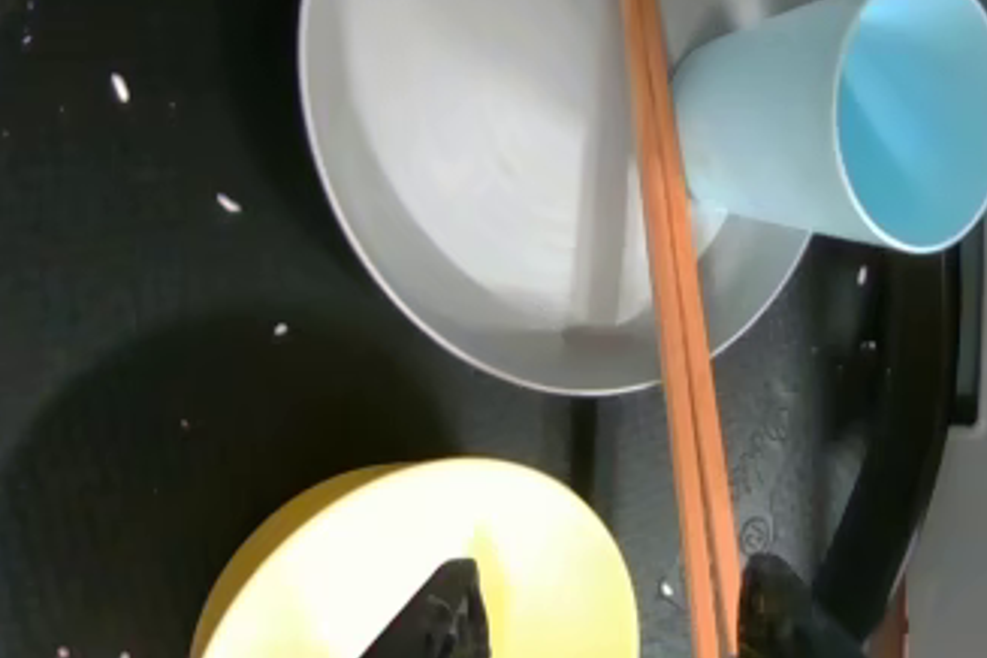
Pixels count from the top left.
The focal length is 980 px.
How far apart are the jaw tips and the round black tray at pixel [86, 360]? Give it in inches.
7.4 inches

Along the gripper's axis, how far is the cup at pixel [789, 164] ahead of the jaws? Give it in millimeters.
181 millimeters

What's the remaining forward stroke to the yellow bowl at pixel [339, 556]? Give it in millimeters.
103 millimeters

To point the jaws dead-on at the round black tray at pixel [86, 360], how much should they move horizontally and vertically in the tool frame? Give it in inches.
left by 5.0 inches; down by 2.1 inches

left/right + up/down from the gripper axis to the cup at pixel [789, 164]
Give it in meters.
right by 0.046 meters; down by 0.022 meters

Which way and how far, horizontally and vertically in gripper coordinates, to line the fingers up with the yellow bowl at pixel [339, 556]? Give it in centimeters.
left by 6.5 centimeters; down by 8.9 centimeters

